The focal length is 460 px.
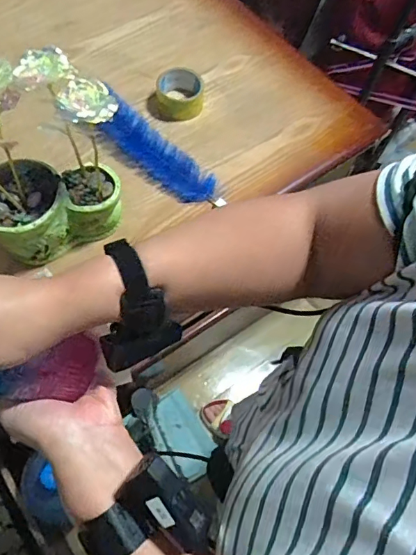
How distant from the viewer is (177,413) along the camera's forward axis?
4.618ft

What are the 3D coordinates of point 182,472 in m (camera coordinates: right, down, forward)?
(-0.080, 0.550, 1.314)

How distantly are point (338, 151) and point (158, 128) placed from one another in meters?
0.32

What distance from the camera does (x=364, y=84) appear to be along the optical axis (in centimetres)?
114.9

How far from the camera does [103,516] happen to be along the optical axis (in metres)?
0.35

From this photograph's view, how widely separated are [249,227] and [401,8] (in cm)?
93.5

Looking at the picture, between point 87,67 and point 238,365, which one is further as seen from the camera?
point 238,365

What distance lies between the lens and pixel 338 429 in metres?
0.29

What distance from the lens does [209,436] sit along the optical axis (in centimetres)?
140.9

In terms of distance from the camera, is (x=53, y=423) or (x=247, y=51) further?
(x=247, y=51)

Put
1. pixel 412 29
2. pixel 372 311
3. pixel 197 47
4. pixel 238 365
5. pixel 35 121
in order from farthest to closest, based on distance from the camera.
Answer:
pixel 238 365
pixel 412 29
pixel 197 47
pixel 35 121
pixel 372 311

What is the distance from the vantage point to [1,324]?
1.083 feet

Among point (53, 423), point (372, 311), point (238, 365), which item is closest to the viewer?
point (372, 311)

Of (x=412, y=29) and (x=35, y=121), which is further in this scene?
(x=412, y=29)

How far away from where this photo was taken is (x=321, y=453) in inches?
11.55

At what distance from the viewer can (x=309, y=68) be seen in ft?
3.06

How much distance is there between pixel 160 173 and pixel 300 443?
0.57 meters

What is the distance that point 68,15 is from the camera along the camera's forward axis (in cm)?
93.0

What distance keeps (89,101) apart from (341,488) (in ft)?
1.57

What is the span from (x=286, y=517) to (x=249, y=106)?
0.75 metres

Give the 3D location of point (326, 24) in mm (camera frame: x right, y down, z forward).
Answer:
(255, -561, 1047)

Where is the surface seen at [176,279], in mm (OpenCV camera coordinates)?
(-27, 1, 369)

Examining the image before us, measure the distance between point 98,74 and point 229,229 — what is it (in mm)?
696
